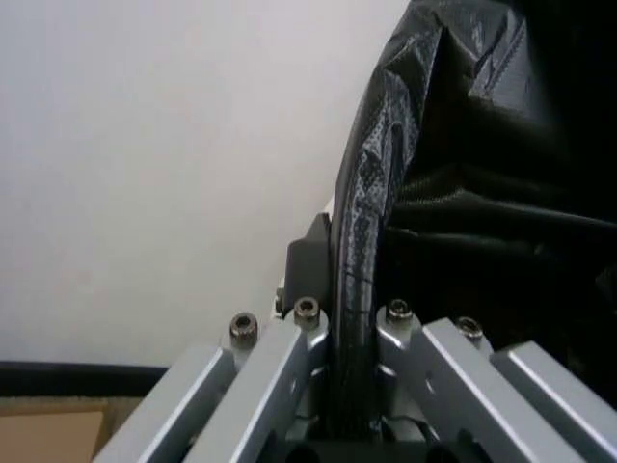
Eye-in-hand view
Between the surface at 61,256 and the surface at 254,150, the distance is 272 millimetres.
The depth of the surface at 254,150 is 388 millimetres.
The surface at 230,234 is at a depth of 431 millimetres.
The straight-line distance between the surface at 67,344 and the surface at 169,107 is 322 millimetres.
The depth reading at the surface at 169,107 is 351 millimetres.
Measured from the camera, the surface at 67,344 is 458 millimetres away.
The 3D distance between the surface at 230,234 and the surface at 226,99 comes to 138 millimetres.
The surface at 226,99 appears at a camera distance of 358 millimetres.
